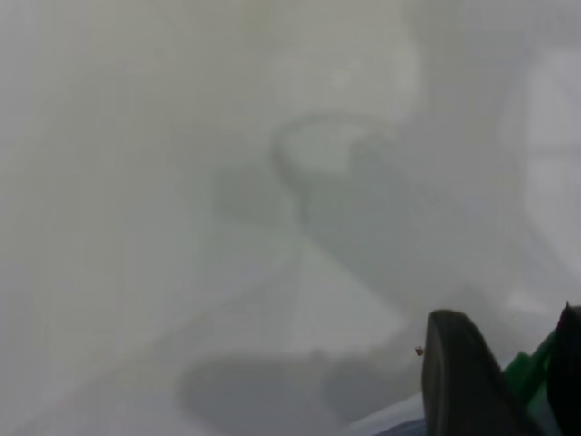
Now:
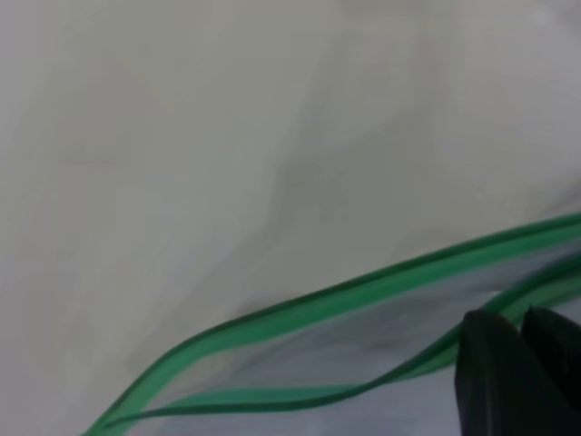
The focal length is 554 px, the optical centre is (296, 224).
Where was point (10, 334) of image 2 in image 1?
out of view
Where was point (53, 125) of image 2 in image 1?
out of view
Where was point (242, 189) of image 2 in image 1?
[51, 399]
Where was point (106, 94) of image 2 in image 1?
out of view
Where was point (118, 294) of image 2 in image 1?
out of view
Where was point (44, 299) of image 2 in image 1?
out of view
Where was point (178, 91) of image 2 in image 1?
out of view
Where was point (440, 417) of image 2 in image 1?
out of view
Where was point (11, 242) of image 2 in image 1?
out of view
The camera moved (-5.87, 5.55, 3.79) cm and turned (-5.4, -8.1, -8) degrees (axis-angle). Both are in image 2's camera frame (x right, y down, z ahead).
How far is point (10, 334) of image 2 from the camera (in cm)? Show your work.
In image 1: out of view, so can't triangulate
Estimated depth: about 23.0 cm
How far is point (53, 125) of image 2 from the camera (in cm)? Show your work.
In image 1: out of view, so can't triangulate
Estimated depth: about 24.4 cm
